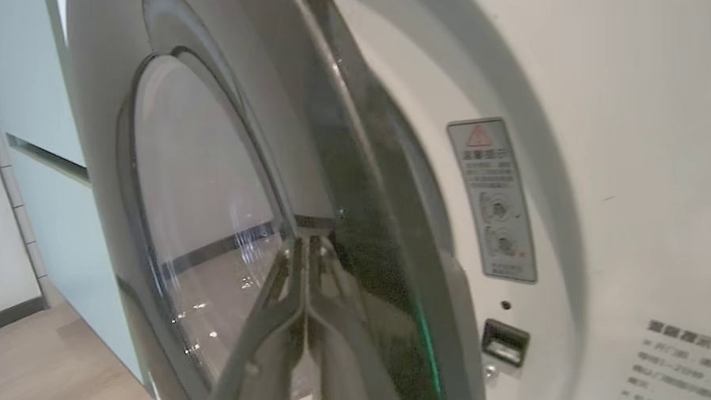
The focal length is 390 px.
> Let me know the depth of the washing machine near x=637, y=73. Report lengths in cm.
13.6 centimetres.
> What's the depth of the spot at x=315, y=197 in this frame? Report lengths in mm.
99 millimetres.
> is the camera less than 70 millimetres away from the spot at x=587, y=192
No.
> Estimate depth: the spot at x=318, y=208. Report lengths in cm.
9.9 centimetres.
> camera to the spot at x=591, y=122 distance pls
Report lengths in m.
0.147 metres.
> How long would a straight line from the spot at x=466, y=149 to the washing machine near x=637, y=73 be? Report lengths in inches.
2.6 inches.
